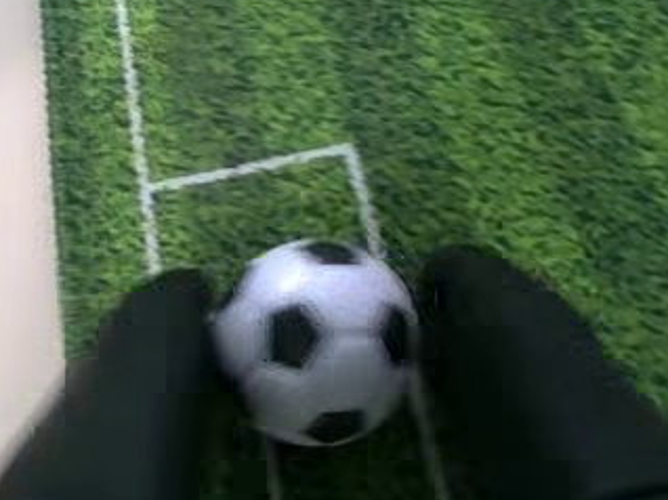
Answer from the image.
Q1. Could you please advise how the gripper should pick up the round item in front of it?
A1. Please close both fingers evenly on opposite sides of it, gently enough that it doesn't roll or slip away.

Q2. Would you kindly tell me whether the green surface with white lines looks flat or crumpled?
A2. The green surface looks flat.

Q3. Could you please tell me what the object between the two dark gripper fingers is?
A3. It is a black and white soccer ball.

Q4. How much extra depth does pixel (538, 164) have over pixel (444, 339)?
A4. 0.02 m

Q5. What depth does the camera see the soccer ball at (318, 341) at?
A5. 0.08 m

